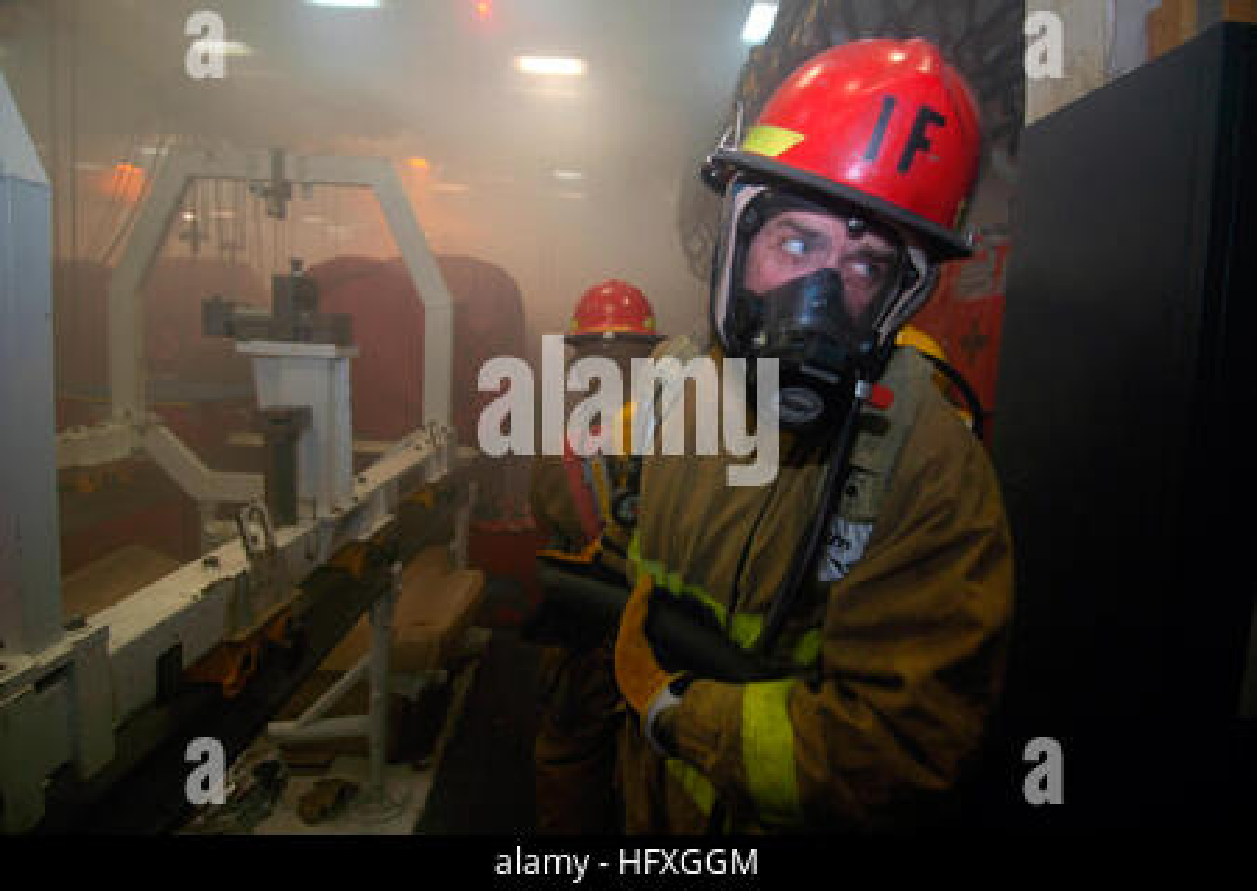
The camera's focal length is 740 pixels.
Q1. Camera-to-yellow reflective stripe on jacket near [769, 752] range, in cm? Digits only.
A1. 80.7

Q2. Find the distance between the black gas mask near [811, 308] and the tan firefighting jacket near [844, 635]. I need it in cm. Digits only.
A2. 40.6

Q3. What distance is the black gas mask from the camera at, in cm? Digits only.
A3. 94.9

Q4. Tell me how far it is between the red firefighting helmet near [872, 138] and the yellow reflective stripe on jacket near [769, 752]. I need it in cm. Digits only.
A4. 75.2

